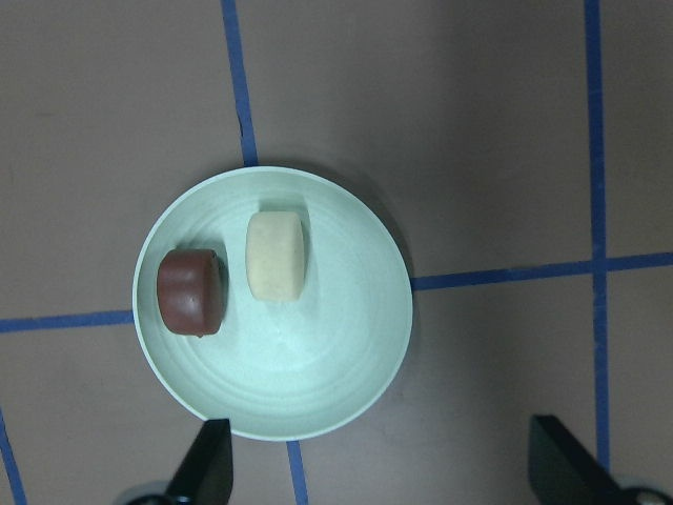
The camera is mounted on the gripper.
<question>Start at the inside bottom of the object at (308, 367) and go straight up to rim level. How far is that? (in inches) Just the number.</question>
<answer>0.9</answer>
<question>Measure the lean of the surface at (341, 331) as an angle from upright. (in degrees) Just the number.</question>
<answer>89</answer>
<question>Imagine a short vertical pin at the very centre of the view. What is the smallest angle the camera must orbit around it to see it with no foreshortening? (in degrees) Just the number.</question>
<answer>79</answer>
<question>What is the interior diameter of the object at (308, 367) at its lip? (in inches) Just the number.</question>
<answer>7.6</answer>
